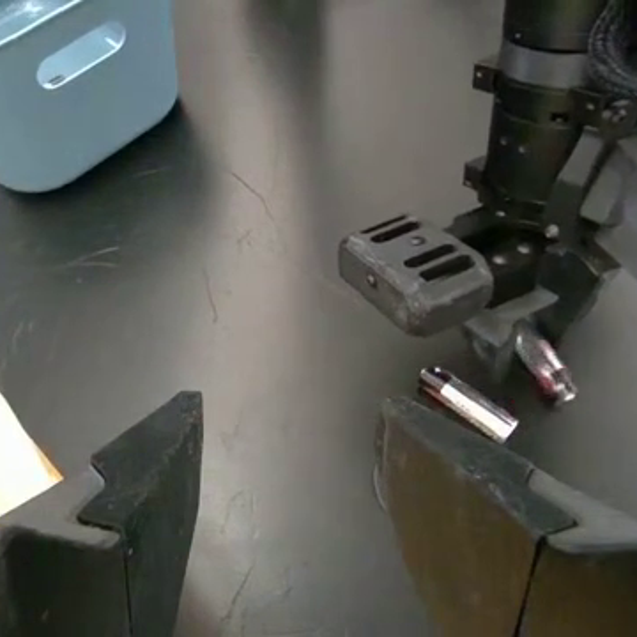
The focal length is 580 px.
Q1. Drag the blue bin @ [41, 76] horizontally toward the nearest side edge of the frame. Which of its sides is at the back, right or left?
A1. right

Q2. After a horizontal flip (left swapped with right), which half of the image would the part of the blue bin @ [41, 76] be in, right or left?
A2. right

